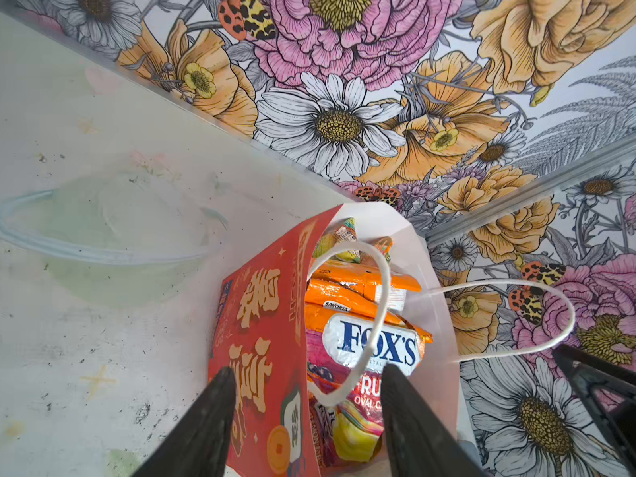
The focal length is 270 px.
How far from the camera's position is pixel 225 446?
8.8cm

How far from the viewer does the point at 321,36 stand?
1.450 feet

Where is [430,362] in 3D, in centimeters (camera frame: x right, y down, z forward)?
(10.7, 11.0, 26.4)

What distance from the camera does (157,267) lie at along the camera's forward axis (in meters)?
0.367

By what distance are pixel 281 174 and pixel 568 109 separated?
629mm

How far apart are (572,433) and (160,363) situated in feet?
2.739

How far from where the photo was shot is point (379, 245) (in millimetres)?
313

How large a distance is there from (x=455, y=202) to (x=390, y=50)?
1.694ft

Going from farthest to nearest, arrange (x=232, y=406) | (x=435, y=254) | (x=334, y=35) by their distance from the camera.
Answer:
(x=435, y=254) → (x=334, y=35) → (x=232, y=406)

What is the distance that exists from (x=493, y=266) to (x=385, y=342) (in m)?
0.760

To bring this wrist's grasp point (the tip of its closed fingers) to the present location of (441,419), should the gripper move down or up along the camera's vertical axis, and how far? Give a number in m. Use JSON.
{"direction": "down", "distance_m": 0.093}

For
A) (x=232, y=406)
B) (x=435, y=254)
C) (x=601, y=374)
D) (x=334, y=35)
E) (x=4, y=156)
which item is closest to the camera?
(x=232, y=406)

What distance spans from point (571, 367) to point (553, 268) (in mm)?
582

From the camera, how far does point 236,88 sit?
0.511m

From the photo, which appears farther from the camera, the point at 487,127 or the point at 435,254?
the point at 435,254

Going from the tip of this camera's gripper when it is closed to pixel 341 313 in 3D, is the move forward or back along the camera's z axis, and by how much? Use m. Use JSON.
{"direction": "forward", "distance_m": 0.114}

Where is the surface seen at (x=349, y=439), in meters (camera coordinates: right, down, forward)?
(0.023, 0.138, 0.203)

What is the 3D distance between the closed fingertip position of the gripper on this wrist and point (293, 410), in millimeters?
113

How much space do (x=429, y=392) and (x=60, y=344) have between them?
37.8 centimetres

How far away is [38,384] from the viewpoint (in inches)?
10.28

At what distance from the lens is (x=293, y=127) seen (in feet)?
1.923

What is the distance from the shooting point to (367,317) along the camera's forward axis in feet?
0.732

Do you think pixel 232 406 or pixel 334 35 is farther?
pixel 334 35

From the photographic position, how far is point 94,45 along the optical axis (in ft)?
1.439

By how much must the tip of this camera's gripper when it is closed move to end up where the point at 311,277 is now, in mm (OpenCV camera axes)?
(-2, -21, 110)

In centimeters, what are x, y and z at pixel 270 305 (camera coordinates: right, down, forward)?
(-4.7, 6.0, 26.3)
